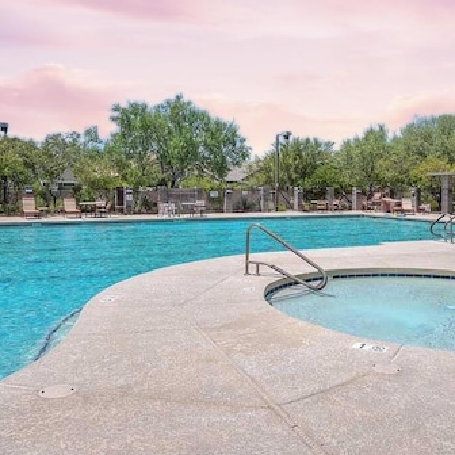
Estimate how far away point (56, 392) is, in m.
3.463
